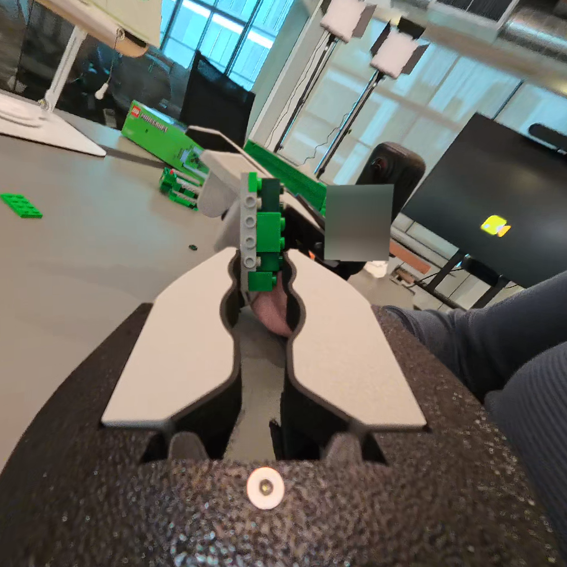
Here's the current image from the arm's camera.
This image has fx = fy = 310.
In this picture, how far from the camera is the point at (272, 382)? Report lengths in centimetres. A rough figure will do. It's 24 centimetres away.
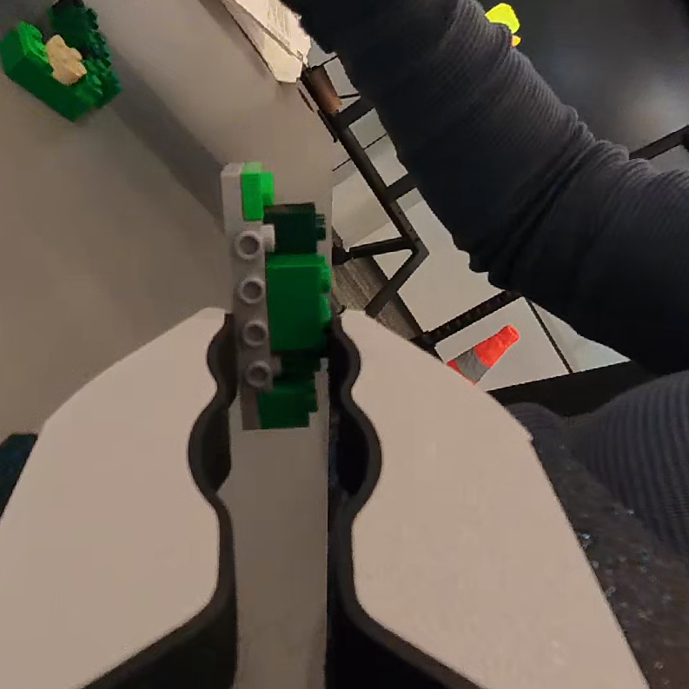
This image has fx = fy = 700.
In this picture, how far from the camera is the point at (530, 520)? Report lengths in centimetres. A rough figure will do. It's 8 centimetres away.
